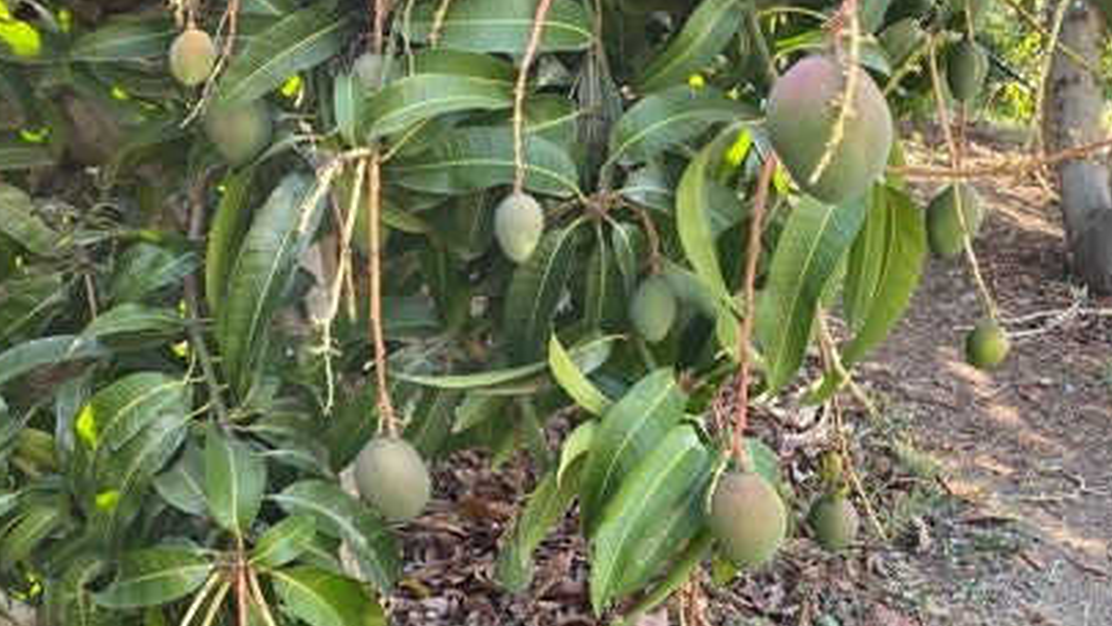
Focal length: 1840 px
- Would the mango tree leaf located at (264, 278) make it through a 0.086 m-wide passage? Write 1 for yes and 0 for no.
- 1
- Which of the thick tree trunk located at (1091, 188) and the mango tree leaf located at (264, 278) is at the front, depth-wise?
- Going with the mango tree leaf.
